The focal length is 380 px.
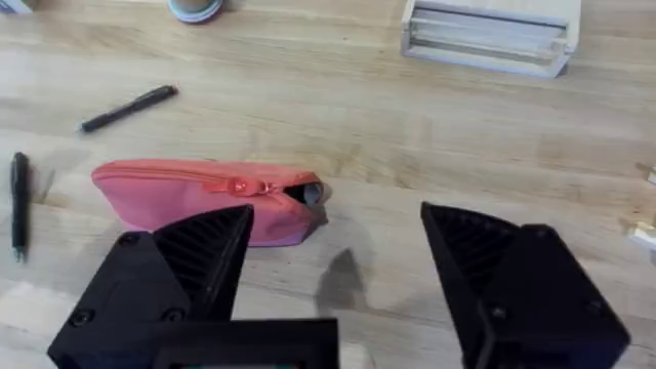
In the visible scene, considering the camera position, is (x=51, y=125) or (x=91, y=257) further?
(x=51, y=125)

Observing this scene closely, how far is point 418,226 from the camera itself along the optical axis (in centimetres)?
40.1

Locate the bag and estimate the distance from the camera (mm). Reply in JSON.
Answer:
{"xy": [205, 200], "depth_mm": 356}

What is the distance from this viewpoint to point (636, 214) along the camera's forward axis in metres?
0.378

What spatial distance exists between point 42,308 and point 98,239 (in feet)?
0.305

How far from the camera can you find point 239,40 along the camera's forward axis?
513 millimetres

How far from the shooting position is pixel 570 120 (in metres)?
0.418

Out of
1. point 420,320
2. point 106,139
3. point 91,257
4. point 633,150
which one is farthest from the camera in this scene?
point 106,139

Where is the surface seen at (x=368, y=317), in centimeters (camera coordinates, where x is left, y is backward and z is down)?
(-3.6, -37.8, 13.9)

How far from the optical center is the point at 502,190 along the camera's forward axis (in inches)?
15.86

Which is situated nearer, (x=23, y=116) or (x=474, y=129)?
(x=474, y=129)

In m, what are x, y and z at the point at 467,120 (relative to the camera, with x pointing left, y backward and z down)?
(-0.156, -0.434, -0.068)

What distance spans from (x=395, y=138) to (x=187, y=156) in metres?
0.255

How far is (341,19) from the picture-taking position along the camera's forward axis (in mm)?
503

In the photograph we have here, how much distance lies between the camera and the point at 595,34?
450 mm

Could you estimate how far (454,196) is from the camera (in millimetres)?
407

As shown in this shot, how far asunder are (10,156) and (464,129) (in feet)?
1.913

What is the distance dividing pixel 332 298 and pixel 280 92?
25.9 cm
